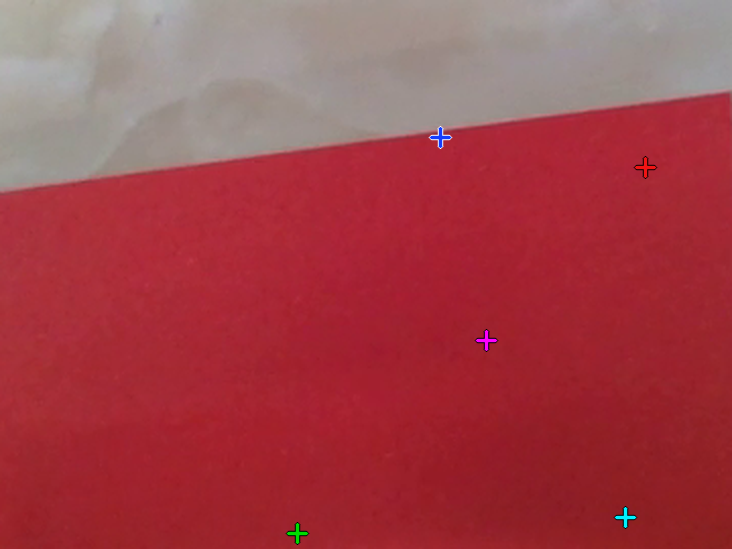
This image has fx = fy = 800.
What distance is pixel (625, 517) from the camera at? 9.3 cm
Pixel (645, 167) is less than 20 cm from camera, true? Yes
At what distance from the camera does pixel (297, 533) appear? 9.9 cm
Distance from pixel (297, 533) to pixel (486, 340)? 3.4 cm
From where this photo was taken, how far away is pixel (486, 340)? 9.3 cm
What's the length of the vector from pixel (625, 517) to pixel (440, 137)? 5.0 cm
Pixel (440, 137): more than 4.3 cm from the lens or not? Yes
